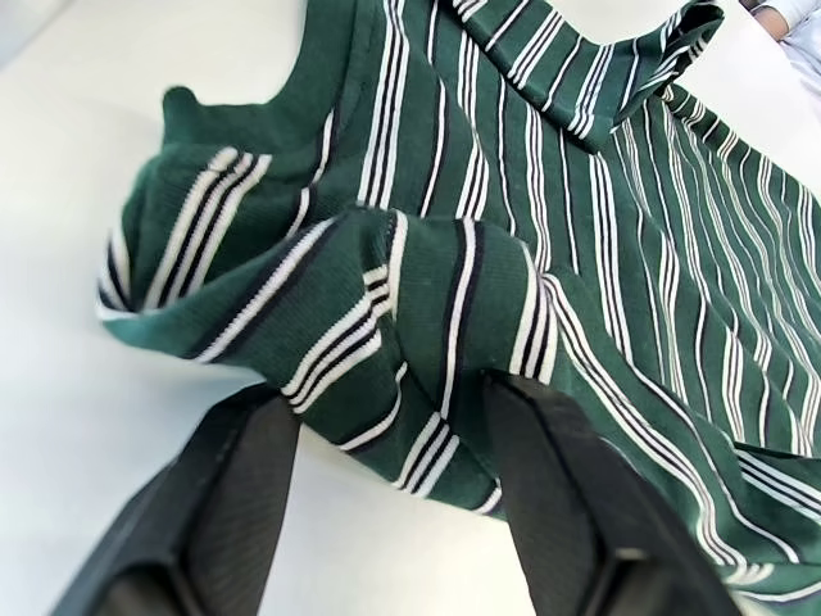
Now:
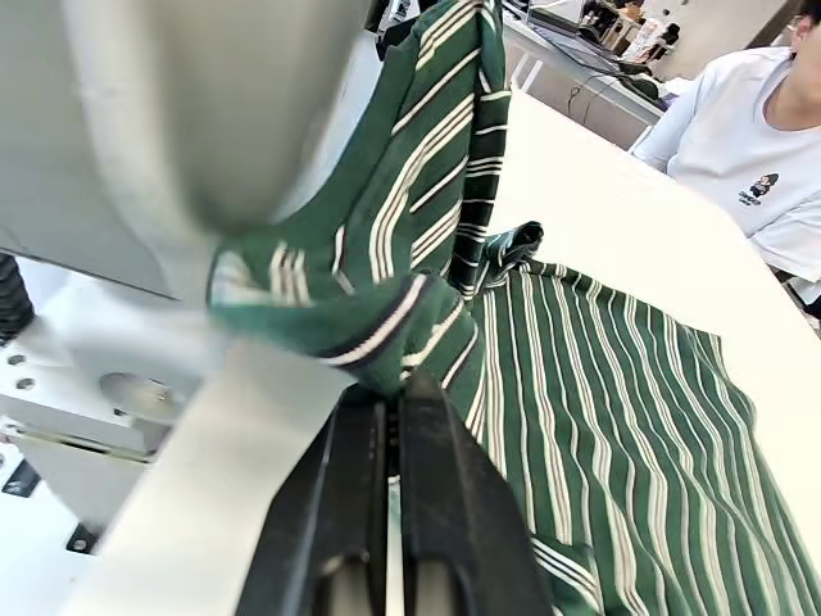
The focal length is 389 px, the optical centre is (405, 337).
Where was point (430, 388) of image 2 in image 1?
on the gripper
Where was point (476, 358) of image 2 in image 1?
moved
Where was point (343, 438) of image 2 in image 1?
on the gripper
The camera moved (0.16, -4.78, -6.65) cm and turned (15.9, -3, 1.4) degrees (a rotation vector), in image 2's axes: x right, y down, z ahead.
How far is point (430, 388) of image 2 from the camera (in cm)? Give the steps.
Match in image 1: it moves with the camera, so can't triangulate
Depth by eye ≈ 7.6 cm
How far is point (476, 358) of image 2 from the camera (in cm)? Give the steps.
Match in image 1: it moved, so can't triangulate
Depth by eye ≈ 13.1 cm
